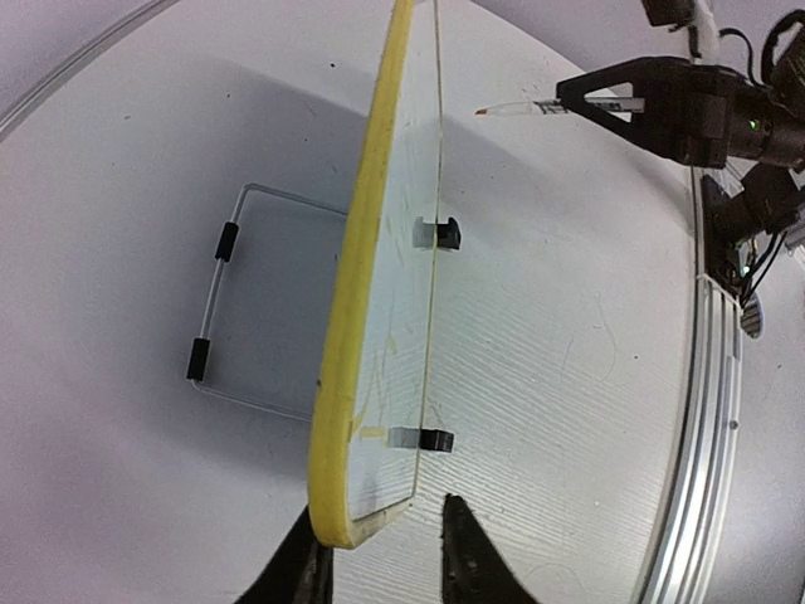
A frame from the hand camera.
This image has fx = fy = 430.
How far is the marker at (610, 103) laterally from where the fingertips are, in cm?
Right 13.9 centimetres.

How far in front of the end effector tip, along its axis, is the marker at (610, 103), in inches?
7.8 inches.

